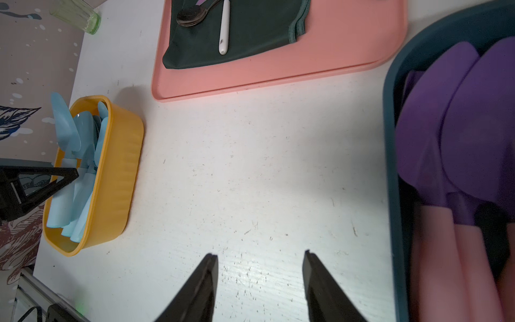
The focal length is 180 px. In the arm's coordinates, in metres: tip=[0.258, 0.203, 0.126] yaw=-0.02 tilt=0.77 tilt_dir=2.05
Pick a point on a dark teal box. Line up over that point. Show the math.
Dark teal box: at (389, 156)
Where the gripper would land: (303, 229)
Error right in the picture: about 0.072 m
Error up in the picture: about 0.057 m
Picture right, in the arm's axes = (cos(yaw), sin(yaw)) = (cos(-0.02), sin(-0.02)) = (1.000, -0.020)
Picture up, in the arm's axes = (-sin(yaw), cos(yaw)) = (0.020, 1.000)
Move = error right * picture right + error up * picture up = 0.072 * (1.000, -0.020) + 0.057 * (0.020, 1.000) = (0.073, 0.056) m
New position = tip + move = (0.258, 0.203) + (0.073, 0.056) = (0.331, 0.259) m
Length of the move = sqrt(0.073^2 + 0.056^2) = 0.092 m
Lined up before moving (within 0.02 m)? 0.092 >= 0.02, so no
